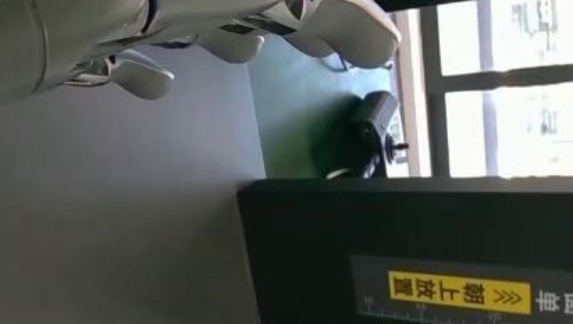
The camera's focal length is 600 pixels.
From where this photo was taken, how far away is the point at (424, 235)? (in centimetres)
36.9

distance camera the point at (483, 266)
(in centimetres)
36.0

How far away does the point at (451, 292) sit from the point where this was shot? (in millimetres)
372

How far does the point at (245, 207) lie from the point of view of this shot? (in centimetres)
42.0

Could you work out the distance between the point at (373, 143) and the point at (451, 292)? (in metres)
0.227

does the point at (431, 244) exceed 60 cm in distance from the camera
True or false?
False.

